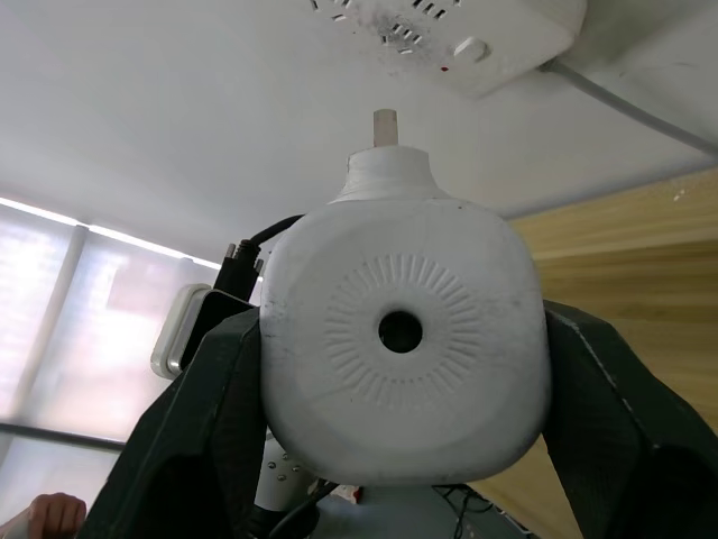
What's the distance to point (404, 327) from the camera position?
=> approx. 8.9 cm
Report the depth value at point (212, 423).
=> approx. 6.2 cm
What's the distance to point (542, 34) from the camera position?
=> approx. 21.4 cm
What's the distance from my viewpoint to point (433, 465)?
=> approx. 7.9 cm
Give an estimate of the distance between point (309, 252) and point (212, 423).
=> approx. 3.8 cm
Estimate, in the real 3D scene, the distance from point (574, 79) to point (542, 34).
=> approx. 7.9 cm
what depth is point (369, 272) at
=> approx. 8.8 cm
